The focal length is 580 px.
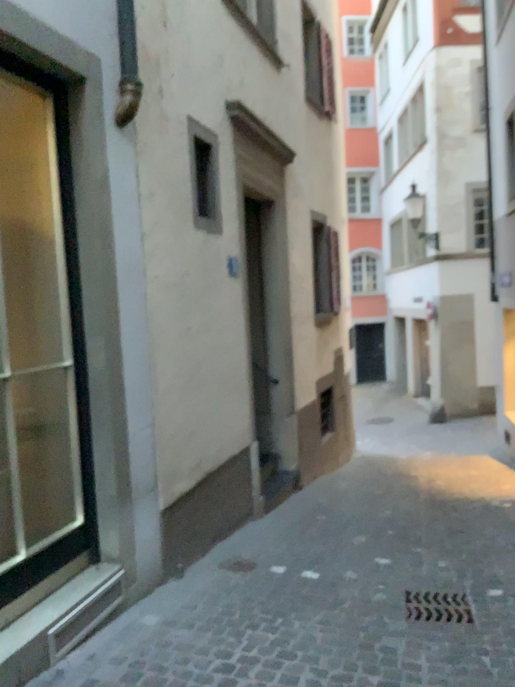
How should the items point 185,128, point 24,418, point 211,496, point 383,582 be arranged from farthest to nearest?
1. point 211,496
2. point 185,128
3. point 383,582
4. point 24,418

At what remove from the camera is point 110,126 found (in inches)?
122

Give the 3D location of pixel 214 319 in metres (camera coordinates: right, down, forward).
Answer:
(-0.31, -0.13, 4.36)

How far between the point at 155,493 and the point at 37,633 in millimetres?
1023

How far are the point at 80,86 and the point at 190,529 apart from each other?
9.11ft

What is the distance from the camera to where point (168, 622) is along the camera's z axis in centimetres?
298

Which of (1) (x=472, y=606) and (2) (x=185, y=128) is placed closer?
(1) (x=472, y=606)

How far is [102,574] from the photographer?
9.94 feet

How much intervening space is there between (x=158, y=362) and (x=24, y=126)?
5.42ft

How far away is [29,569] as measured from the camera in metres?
2.70

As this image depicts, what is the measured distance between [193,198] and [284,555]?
257 centimetres

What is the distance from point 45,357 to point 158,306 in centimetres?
80

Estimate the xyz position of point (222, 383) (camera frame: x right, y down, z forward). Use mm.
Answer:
(-262, 372, 4504)

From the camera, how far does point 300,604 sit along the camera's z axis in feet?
10.8

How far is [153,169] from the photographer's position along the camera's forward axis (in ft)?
11.5

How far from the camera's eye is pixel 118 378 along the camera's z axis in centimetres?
315

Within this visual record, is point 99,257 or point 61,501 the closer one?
point 99,257

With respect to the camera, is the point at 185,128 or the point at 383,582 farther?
the point at 185,128

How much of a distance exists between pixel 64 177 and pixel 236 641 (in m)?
2.48

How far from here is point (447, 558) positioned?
4.09m

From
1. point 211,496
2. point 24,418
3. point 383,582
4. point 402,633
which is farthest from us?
point 211,496

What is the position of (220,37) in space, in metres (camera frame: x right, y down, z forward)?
(-0.29, -2.40, 4.67)

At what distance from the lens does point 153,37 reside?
135 inches
